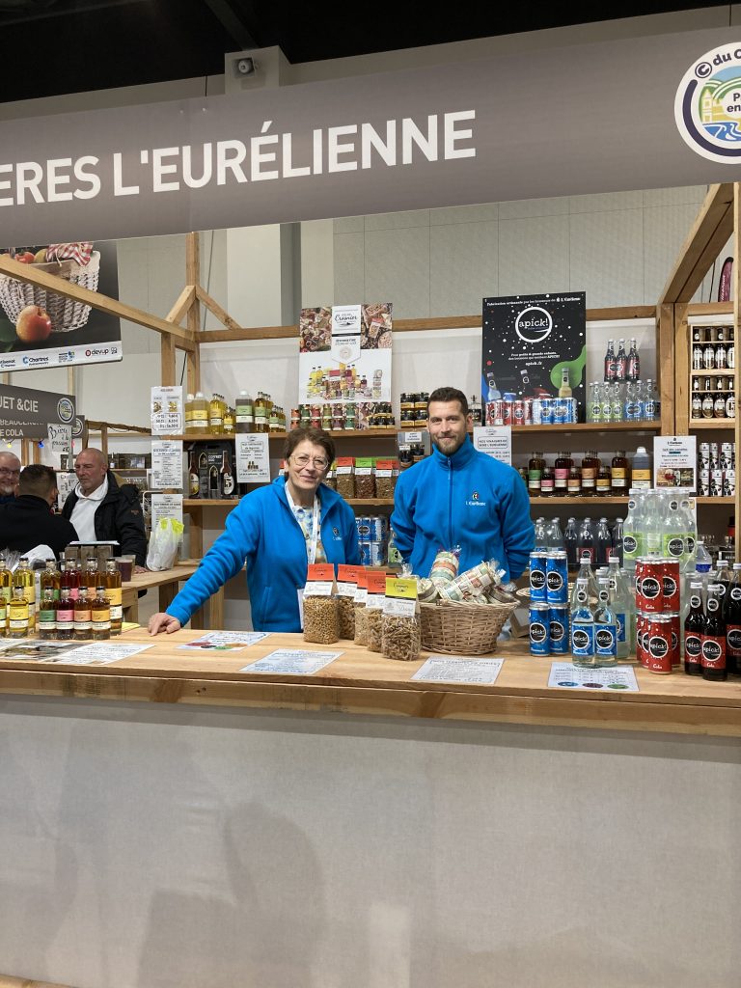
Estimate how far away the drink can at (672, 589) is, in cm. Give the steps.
Endpoints: (670, 559), (672, 613)
Real size: about 13.2 cm
Size in the image = sqrt((672 - 670)^2 + (613 - 559)^2) = 54 px
Focal length: about 760 px
Distance from the camera = focal length * real size / size in the image = 760 * 13.2 / 54 = 185.8 cm
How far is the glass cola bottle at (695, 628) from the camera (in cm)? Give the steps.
Endpoints: (694, 582), (694, 675)
Real size: about 22.1 cm
Size in the image = 675 - 582 = 93 px
Distance from the camera = focal length * real size / size in the image = 760 * 22.1 / 93 = 180.6 cm
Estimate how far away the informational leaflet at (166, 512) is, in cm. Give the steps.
Endpoints: (154, 492), (154, 528)
Real size: about 23.8 cm
Size in the image = 528 - 492 = 36 px
Distance from the camera = focal length * real size / size in the image = 760 * 23.8 / 36 = 502.4 cm
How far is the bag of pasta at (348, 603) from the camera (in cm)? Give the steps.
Endpoints: (348, 564), (343, 639)
Real size: about 22.5 cm
Size in the image = sqrt((348 - 343)^2 + (639 - 564)^2) = 75 px
Distance from the camera = focal length * real size / size in the image = 760 * 22.5 / 75 = 228.0 cm
